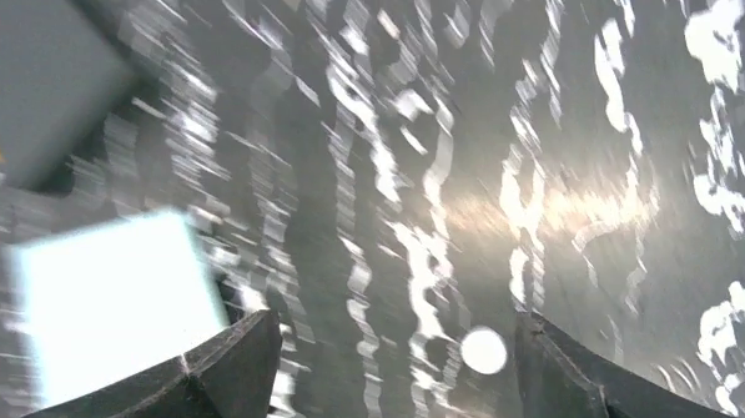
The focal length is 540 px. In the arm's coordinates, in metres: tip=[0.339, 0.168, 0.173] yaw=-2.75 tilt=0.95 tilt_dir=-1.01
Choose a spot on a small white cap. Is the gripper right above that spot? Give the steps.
Small white cap: pixel (483, 349)
Where the gripper would land: (463, 306)
Gap right in the picture ≈ 0.011 m
Gap up in the picture ≈ -0.023 m
Picture right, in the arm's axes = (cos(yaw), sin(yaw)) = (cos(-2.75), sin(-2.75)) = (-0.924, -0.382)
Picture up, in the arm's axes = (-sin(yaw), cos(yaw)) = (0.382, -0.924)
Move = gap right × picture right + gap up × picture up = 0.011 × (-0.924, -0.382) + (-0.023) × (0.382, -0.924) = (-0.019, 0.017) m
Goal = tip + move = (0.339, 0.168) + (-0.019, 0.017) = (0.320, 0.185) m
Distance to move = √((-0.019)² + 0.017²) = 0.025 m
Lined up (within 0.02 m)? 0.025 ≥ 0.02, so no
